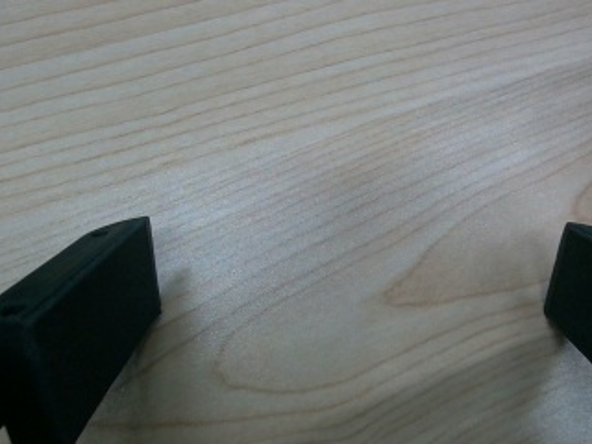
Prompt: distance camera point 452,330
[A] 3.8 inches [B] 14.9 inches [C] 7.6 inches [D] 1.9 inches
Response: A

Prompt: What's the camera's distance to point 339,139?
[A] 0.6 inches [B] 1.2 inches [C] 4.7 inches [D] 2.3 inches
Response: C

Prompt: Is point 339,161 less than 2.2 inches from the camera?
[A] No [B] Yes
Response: A

